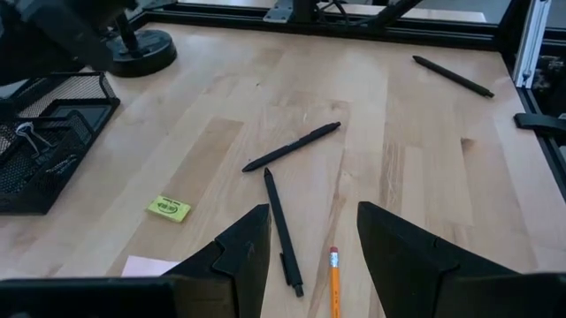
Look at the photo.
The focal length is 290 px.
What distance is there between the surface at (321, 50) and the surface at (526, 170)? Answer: 36.0 centimeters
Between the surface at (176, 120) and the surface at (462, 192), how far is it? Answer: 37.1 centimeters
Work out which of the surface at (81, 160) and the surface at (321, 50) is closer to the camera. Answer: the surface at (81, 160)
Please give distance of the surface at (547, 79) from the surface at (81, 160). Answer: 71.1 centimeters
